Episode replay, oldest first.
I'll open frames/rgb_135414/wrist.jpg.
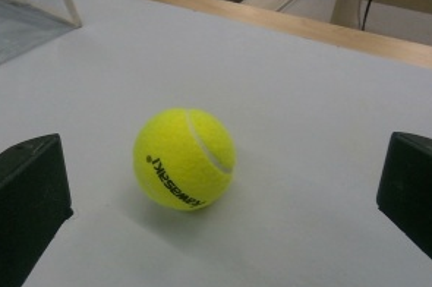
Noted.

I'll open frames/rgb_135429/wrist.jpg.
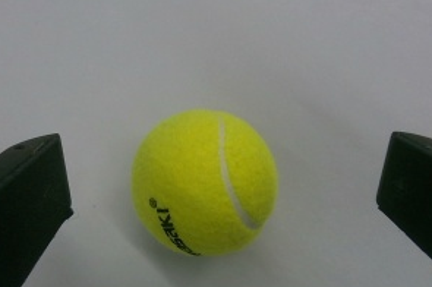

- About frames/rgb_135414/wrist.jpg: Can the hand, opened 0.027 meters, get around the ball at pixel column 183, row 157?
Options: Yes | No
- No
